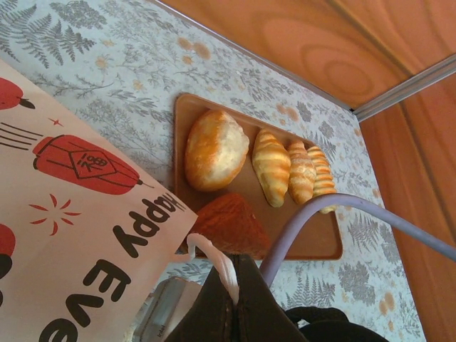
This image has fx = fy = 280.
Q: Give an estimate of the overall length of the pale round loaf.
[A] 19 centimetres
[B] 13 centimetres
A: B
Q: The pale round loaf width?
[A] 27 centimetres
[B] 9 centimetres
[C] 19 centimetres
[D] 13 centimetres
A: B
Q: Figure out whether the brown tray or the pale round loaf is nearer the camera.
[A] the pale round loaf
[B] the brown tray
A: A
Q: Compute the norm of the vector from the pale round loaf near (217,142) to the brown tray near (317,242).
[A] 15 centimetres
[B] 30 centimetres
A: B
